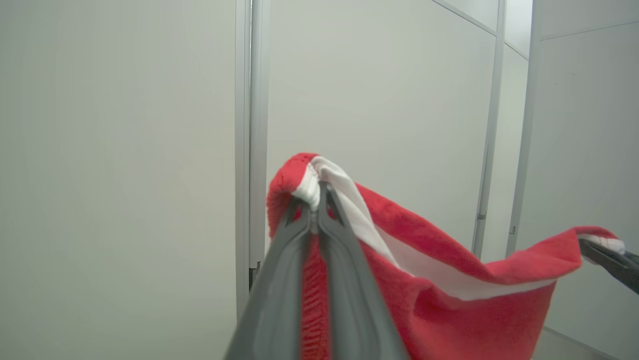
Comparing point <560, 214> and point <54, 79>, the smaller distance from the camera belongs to point <54, 79>.
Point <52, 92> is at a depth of 347 millimeters.
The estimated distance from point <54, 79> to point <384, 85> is 678 millimeters.
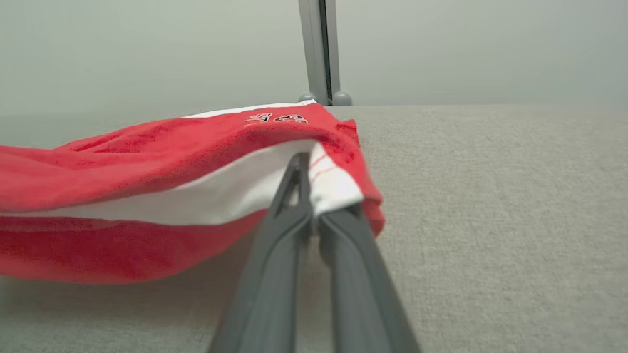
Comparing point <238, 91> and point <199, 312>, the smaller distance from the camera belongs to point <199, 312>.
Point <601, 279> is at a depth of 199 millimeters.
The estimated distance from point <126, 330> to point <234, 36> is 579 millimeters.
